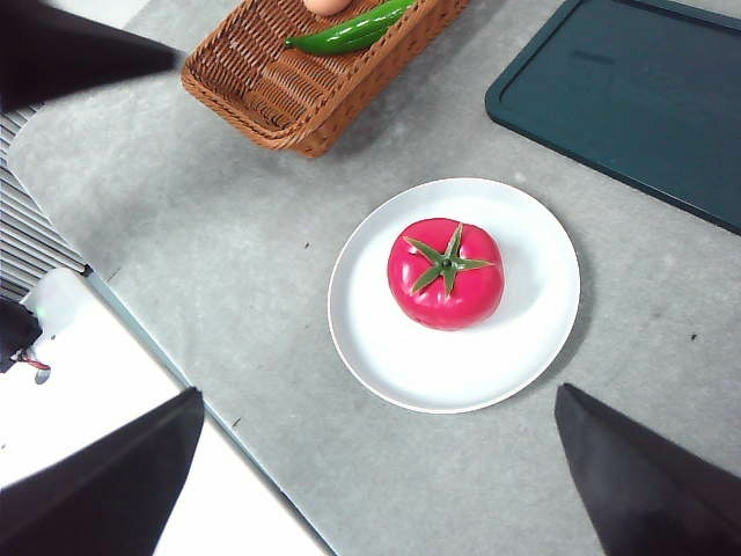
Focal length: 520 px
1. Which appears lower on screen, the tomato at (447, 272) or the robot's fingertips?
The robot's fingertips are lower in the photo.
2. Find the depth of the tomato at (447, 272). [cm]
I'd estimate 33.5 cm.
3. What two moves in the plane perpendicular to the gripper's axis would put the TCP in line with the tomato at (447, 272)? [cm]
Shift 4.3 cm to the right and 4.7 cm down.
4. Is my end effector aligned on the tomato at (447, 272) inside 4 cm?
no
